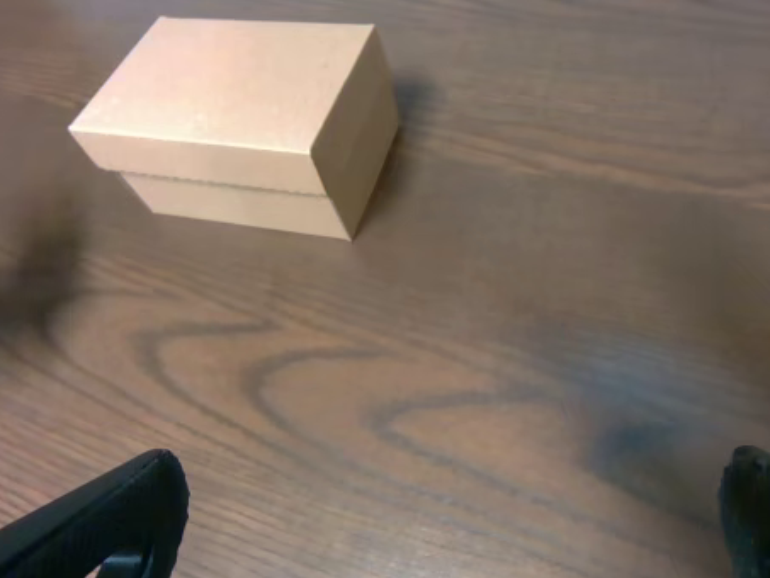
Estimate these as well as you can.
With respect to the fingers, the box at pixel (238, 119) is located on the left.
The approach-axis offset between the TCP and the box at pixel (238, 119) is 311 millimeters.
